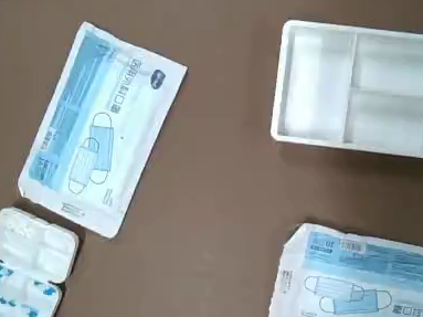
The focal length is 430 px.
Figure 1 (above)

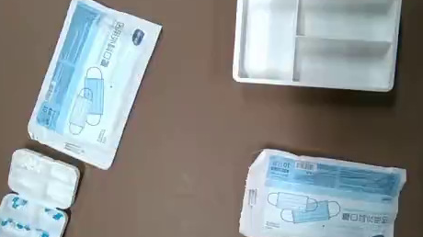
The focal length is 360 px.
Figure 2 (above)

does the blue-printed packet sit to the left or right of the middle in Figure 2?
left
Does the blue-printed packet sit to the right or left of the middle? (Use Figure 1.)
right
